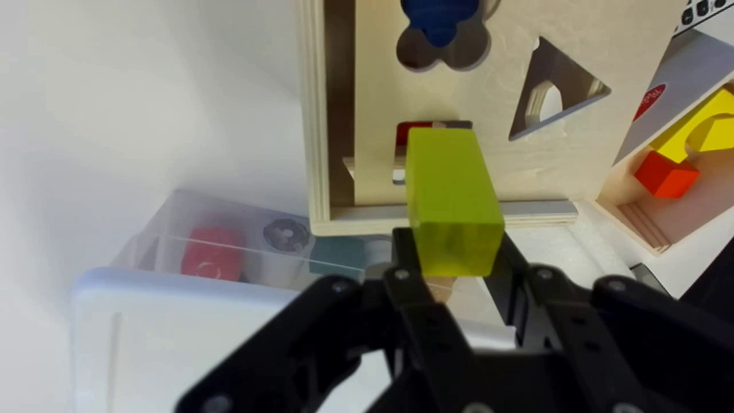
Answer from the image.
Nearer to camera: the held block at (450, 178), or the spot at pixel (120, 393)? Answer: held block at (450, 178)
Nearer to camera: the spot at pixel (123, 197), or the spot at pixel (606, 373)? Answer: spot at pixel (606, 373)
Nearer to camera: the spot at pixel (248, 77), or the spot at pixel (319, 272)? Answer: spot at pixel (248, 77)
